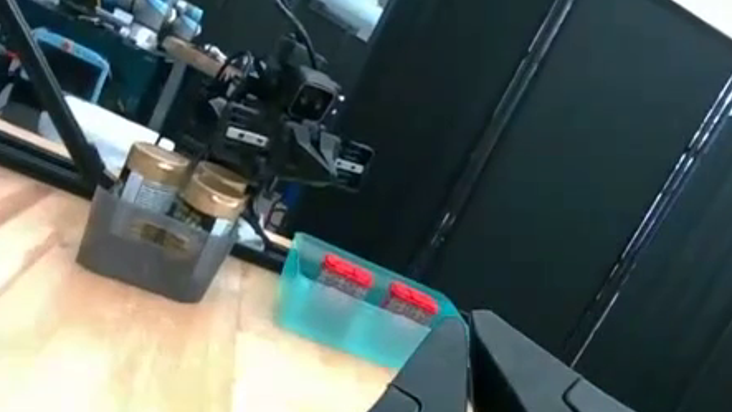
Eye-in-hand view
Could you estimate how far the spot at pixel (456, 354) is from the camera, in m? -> 0.082 m
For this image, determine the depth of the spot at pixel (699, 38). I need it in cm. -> 146.0 cm
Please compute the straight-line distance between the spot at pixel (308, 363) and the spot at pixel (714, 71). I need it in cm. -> 150.7 cm
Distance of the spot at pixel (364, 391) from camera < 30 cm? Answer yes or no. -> No
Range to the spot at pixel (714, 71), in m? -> 1.475 m
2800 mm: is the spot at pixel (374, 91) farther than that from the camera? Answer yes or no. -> No
